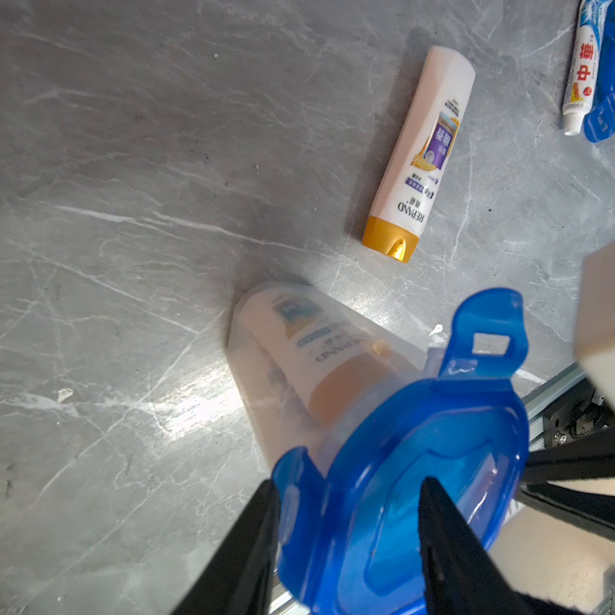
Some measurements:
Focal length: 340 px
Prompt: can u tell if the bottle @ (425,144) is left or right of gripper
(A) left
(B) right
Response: B

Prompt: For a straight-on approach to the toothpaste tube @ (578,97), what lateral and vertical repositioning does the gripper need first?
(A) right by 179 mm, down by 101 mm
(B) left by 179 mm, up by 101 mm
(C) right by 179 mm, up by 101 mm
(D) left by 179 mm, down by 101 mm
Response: C

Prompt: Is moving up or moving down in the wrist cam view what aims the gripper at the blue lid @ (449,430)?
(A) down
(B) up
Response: B

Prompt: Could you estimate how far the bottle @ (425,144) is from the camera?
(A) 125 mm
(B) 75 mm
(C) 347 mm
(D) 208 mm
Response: D

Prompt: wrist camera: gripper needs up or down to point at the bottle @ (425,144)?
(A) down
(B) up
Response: B

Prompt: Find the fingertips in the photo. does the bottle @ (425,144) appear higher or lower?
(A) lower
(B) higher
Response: B

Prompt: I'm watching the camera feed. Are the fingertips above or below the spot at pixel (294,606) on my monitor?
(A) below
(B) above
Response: B

